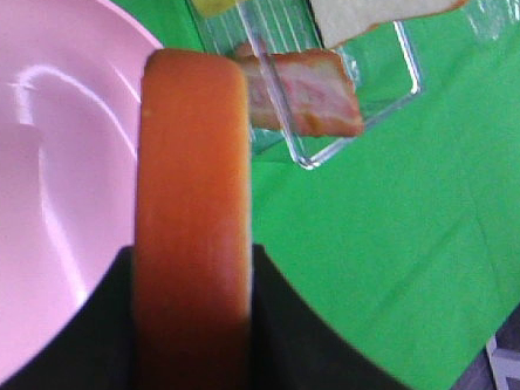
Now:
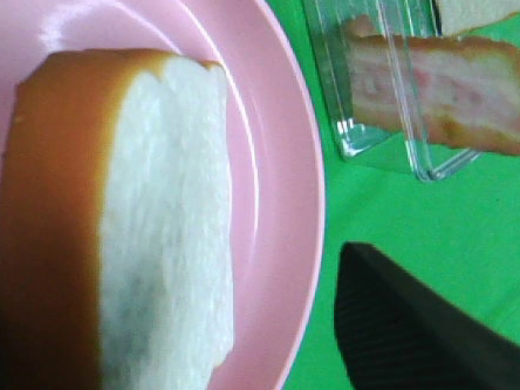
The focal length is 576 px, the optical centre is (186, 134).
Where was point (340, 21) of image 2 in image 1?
[232, 46]
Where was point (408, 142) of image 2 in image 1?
[287, 137]
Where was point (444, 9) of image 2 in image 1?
[322, 27]
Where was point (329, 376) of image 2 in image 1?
hidden
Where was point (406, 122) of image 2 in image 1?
[283, 121]
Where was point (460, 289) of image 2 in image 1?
[371, 258]
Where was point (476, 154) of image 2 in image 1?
[348, 140]
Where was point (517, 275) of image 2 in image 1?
[424, 243]
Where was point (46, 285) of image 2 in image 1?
moved
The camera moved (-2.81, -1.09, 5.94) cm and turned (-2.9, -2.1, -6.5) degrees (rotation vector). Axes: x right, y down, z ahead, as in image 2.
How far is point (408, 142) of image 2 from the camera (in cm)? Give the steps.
Match in image 1: (287, 137)
Lens distortion: small
With the camera's turn undone = (287, 137) rotated by (2.9, 2.1, 6.5) degrees = (310, 121)
Shift in x = 310 - 408 = -98 px
Pixels from centre = 310 - 186 = 124 px
Depth = (focal length · move right - pixels from centre · move ahead) / shift = (576 · (-2.81) - 124 · 5.94) / (-98) = (-1618.56 - 736.56) / (-98) = -2355.12 / (-98) = 24.0 cm
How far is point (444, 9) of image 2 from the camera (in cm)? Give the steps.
Match in image 1: (322, 27)
Lens distortion: small
With the camera's turn undone = (322, 27) rotated by (2.9, 2.1, 6.5) degrees = (359, 13)
Shift in x = 359 - 444 = -85 px
Pixels from centre = 359 - 186 = 173 px
Depth = (focal length · move right - pixels from centre · move ahead) / shift = (576 · (-2.81) - 173 · 5.94) / (-85) = (-1618.56 - 1027.62) / (-85) = -2646.18 / (-85) = 31.1 cm
